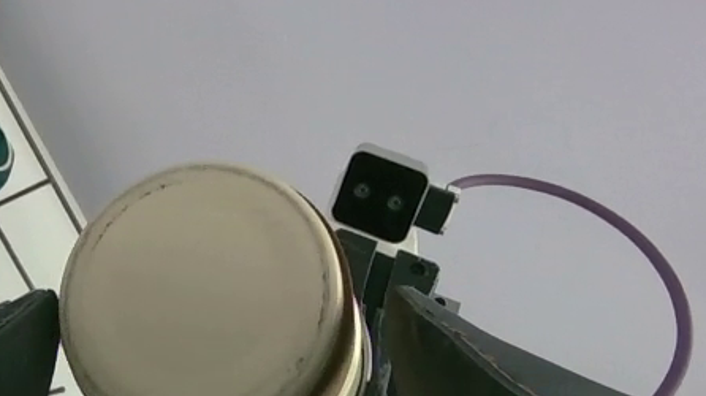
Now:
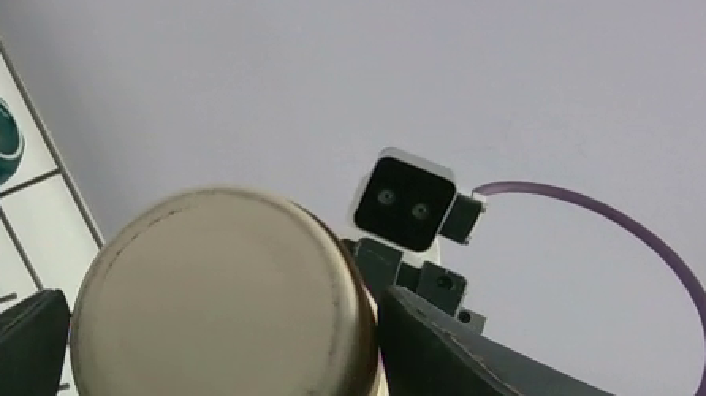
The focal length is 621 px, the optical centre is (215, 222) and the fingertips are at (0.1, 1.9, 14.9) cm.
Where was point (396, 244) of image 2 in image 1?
[372, 235]
